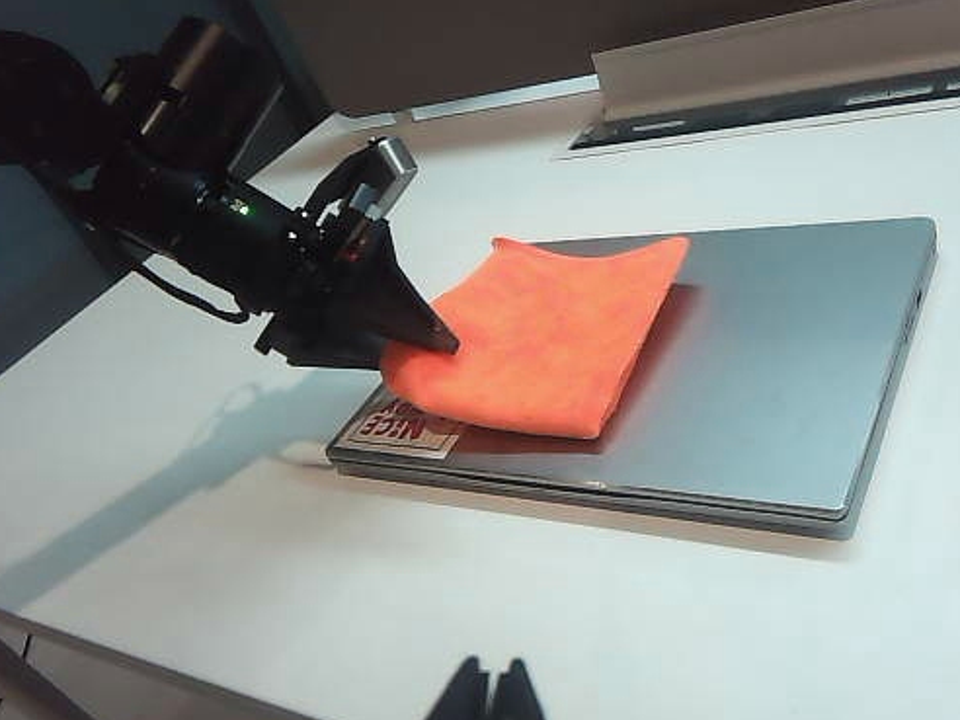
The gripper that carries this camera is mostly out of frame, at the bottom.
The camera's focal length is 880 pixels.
the rag @ (x=551, y=326) distance (gripper tips):
45 cm
tool tip to the laptop @ (x=783, y=358) along axis:
34 cm
the laptop @ (x=783, y=358) left/right of gripper:
Right
